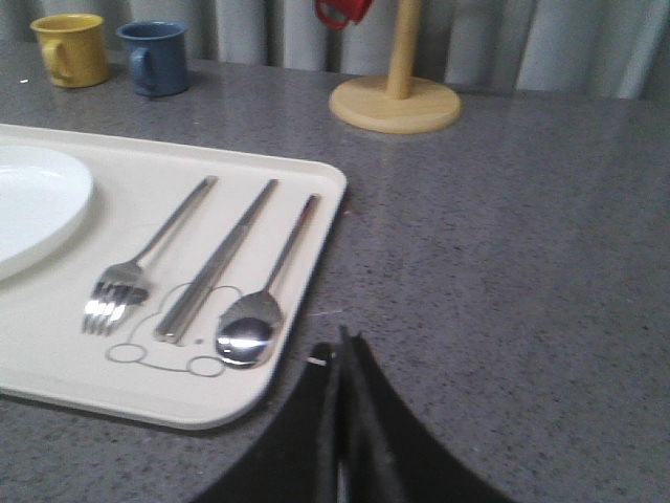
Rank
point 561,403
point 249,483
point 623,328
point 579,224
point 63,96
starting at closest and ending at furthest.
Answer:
point 249,483, point 561,403, point 623,328, point 579,224, point 63,96

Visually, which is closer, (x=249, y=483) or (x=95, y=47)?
(x=249, y=483)

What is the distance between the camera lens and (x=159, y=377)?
27.5 centimetres

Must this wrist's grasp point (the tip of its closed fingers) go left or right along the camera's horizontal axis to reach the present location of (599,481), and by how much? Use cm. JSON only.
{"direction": "right", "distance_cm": 11.8}

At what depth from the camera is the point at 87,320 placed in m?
0.307

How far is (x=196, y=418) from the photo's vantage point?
0.785 ft

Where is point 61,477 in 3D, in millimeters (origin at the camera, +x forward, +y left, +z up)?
(230, 120, -105)

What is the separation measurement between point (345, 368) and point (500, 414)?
195 mm

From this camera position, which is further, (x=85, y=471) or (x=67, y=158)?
(x=67, y=158)

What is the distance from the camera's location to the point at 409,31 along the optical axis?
1.786 feet

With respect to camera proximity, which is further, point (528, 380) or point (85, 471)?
point (528, 380)

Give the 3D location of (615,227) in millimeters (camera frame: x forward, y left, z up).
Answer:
(402, -219, 9)

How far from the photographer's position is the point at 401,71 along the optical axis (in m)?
0.569

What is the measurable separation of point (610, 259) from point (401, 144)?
222mm

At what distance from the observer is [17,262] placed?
32.8 centimetres

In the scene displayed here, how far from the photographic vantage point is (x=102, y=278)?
1.045ft

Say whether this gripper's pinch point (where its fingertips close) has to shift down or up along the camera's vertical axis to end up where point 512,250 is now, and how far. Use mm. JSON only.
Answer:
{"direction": "up", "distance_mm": 24}

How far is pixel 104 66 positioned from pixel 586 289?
0.584 meters

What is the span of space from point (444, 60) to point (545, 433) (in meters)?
0.536

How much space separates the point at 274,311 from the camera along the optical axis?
303mm

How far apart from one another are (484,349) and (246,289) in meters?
0.150

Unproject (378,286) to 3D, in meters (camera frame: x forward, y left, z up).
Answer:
(0.339, -0.031, -0.031)

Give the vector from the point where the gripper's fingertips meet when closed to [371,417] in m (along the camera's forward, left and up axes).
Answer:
(-0.035, -0.003, 0.004)

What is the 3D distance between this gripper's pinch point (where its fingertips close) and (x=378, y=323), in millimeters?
198

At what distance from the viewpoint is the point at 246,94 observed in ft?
2.001

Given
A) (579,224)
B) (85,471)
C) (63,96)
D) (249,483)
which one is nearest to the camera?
(249,483)

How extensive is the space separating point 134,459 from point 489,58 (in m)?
0.599
